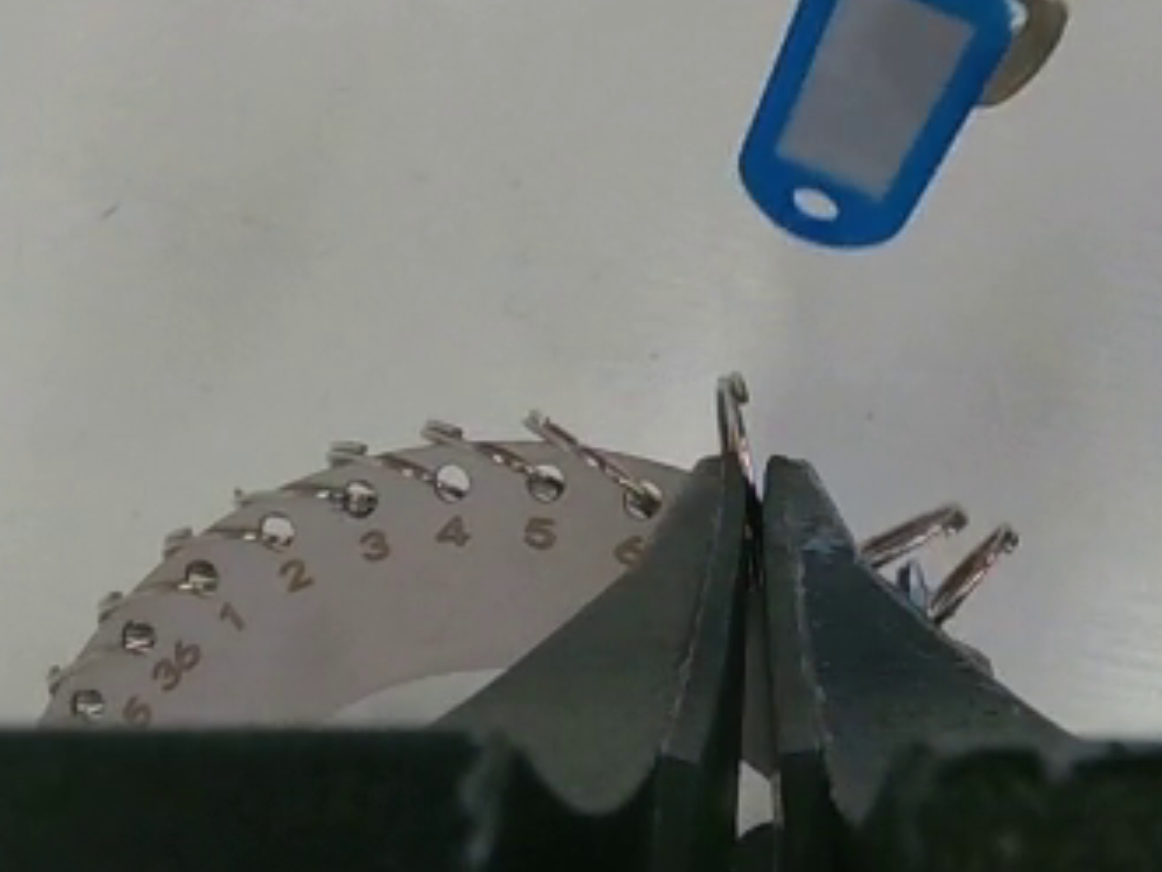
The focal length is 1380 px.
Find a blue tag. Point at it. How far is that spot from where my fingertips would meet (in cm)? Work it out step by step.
Where the fingertips would meet: at (751, 492), depth ~ 14.9 cm
Blue tag: at (894, 47), depth ~ 14.5 cm
Ahead = object depth - fingertip depth = 14.5 - 14.9 = -0.4 cm
Right of the fingertips ~ 1.5 cm
Down from the fingertips ~ -4.7 cm
Total distance = sqrt(ahead**2 + right**2 + down**2) = sqrt((-0.4)**2 + 1.5**2 + (-4.7)**2) = 4.9 cm
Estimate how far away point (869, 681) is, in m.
0.087
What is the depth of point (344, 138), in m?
0.264
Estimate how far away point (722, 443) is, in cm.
22.1
